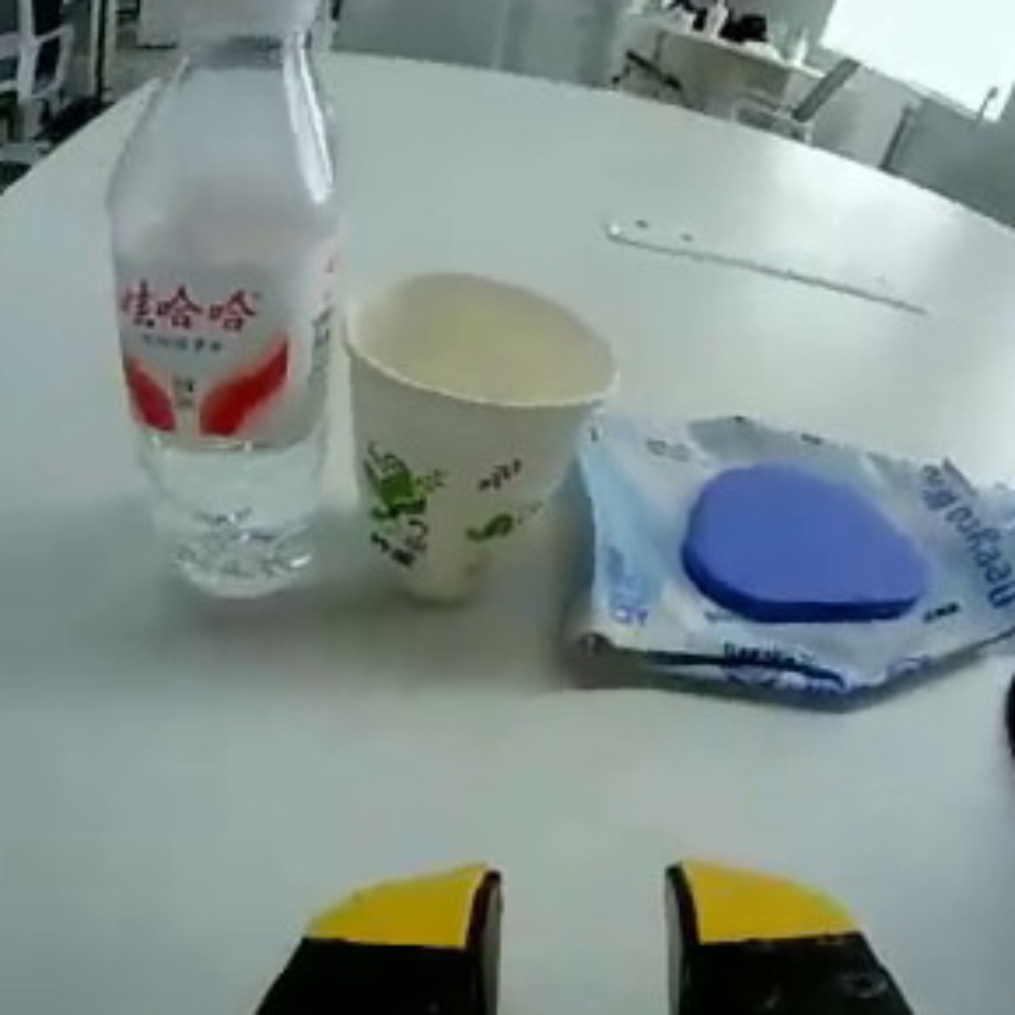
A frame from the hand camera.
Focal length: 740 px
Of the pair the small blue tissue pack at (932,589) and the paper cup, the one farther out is the small blue tissue pack.
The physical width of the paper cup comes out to 6.1 centimeters.
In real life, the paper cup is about 8.8 centimeters long.
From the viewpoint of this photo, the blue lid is 26.9 centimeters away.
